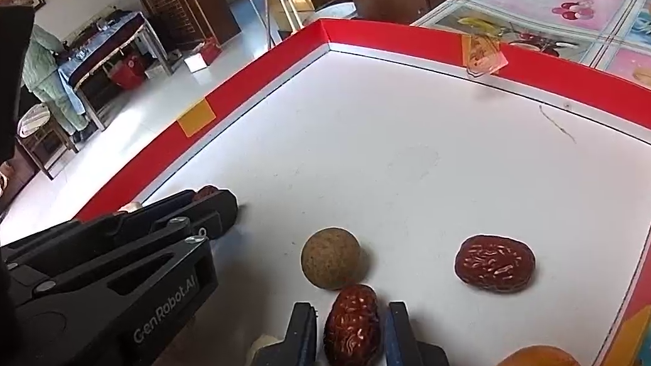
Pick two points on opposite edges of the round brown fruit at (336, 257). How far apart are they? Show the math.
Real size ≈ 2.3 cm
Opposite edges: (311, 283), (356, 238)
Size in the image = √((356 - 311)² + (283 - 238)²) = 64 px
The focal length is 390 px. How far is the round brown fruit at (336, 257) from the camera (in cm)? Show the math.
Depth = focal length · real size / size in the image = 390 · 2.3 / 64 = 14.0 cm
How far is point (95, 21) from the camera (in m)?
3.438
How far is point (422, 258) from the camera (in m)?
0.149
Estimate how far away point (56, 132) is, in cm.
281.7
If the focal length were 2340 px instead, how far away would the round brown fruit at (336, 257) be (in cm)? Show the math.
Depth = focal length · real size / size in the image = 2340 · 2.3 / 64 = 84.1 cm
